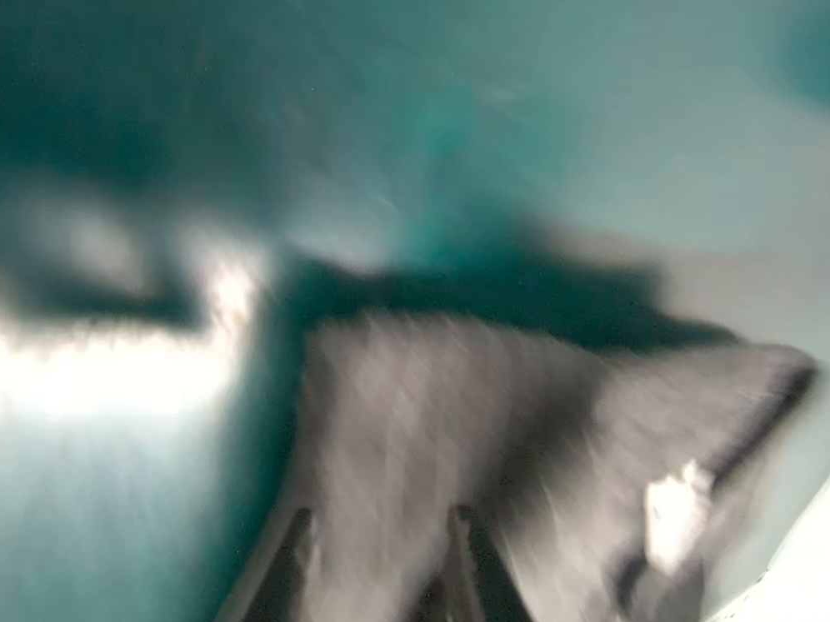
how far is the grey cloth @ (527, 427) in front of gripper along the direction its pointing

about 0.033 m

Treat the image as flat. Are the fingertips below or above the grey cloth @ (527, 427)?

below

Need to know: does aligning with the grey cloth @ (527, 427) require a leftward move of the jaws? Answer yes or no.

no

